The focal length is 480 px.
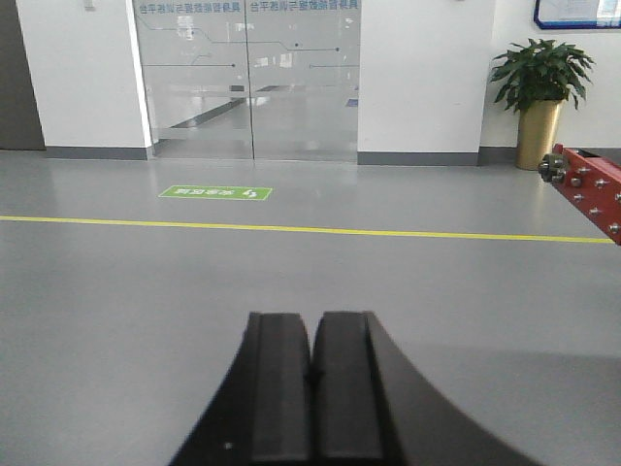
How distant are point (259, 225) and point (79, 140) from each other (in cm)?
234.0

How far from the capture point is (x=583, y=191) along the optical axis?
1.03 m

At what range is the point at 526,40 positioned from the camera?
3.58m

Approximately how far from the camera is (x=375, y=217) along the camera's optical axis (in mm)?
2745

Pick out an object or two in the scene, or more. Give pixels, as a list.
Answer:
- glass doors [248, 78]

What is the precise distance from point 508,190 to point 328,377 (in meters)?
3.31

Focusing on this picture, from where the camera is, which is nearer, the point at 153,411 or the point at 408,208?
the point at 153,411

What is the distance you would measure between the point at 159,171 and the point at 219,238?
61.76 inches

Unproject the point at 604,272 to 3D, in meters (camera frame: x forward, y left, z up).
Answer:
(2.067, -1.245, -0.234)

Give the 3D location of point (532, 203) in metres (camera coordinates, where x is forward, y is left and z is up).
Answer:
(2.922, -1.333, 0.083)

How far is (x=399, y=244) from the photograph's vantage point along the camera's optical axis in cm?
238.9

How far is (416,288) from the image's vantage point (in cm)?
196.8

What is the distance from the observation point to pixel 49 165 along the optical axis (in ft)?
13.26

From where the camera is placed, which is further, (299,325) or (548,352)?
(548,352)

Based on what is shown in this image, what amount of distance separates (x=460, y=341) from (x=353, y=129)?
2474 millimetres

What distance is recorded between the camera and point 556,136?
376.2cm

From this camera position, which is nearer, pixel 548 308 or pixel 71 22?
pixel 548 308

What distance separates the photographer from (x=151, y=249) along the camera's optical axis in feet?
7.80
